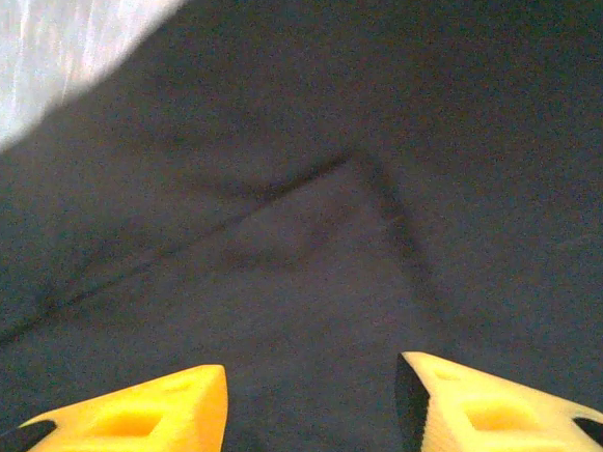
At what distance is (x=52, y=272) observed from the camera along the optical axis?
6.75 inches

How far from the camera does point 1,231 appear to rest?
0.170m

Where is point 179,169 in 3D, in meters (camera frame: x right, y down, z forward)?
(-0.047, -0.022, 0.155)

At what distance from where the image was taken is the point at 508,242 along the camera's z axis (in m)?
0.147

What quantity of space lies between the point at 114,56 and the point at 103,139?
3.1 centimetres

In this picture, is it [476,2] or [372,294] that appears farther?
[372,294]

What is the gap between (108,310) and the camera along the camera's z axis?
17.2 cm

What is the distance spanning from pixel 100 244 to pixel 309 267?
86 mm

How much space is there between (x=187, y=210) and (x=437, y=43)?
0.108 metres

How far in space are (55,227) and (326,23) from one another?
0.436 ft

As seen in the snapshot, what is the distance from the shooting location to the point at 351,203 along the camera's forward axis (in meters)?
0.150

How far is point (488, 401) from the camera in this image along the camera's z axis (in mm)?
68

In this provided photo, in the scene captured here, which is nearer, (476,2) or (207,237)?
(476,2)

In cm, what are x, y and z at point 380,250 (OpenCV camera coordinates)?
(3.0, 0.9, 15.3)

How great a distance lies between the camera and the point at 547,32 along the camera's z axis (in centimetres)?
13.0

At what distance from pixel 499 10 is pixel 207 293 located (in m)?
0.146

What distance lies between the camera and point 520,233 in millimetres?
146

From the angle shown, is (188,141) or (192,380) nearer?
(192,380)

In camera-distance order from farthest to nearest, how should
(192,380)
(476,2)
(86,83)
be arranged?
(86,83), (476,2), (192,380)

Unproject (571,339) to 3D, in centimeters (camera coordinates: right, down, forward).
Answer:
(10.2, 4.3, 15.2)

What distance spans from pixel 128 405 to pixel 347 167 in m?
0.104

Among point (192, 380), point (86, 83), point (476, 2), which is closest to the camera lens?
point (192, 380)

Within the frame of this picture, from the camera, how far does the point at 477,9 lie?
0.131 metres
